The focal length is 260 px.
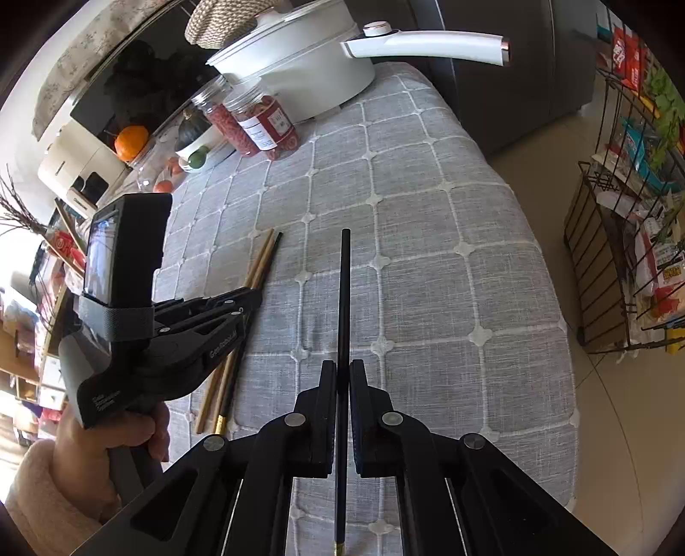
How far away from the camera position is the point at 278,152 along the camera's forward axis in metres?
0.312

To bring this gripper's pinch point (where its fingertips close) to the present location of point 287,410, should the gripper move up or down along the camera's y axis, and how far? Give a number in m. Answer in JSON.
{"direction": "down", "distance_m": 0.054}

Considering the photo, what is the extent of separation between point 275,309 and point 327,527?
198 millimetres

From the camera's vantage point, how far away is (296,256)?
25.1 centimetres

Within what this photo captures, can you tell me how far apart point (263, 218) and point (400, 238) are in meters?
0.168

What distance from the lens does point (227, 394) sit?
0.222 meters

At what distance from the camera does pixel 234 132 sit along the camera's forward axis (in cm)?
31.1

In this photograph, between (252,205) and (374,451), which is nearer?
(374,451)

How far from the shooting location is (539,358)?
0.463 ft

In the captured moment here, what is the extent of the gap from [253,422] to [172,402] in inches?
5.40

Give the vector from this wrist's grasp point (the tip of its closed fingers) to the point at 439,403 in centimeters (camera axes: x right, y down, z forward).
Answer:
(6.2, 3.2, 3.0)

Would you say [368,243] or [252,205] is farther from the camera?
[252,205]

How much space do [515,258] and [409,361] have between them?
114 mm

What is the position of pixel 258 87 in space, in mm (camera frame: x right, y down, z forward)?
(-102, -252, 223)

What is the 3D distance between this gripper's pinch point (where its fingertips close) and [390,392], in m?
0.062

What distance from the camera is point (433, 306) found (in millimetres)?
185

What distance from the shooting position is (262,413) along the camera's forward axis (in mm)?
208

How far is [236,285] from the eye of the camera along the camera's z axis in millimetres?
271

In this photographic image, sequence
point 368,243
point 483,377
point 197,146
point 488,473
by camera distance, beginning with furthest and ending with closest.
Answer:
point 197,146 > point 368,243 > point 483,377 > point 488,473

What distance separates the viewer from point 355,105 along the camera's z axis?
30.8 cm

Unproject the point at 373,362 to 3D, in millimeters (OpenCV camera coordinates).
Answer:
(21, 45, 189)

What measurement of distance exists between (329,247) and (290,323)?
0.254ft

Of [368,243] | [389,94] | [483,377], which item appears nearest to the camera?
[483,377]

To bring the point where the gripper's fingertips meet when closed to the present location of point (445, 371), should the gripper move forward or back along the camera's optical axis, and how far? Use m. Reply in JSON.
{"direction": "forward", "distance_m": 0.036}

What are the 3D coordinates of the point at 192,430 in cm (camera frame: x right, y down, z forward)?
(-16.8, 14.2, 23.0)

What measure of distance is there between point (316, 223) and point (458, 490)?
0.811 ft

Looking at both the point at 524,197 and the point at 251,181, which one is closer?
the point at 251,181
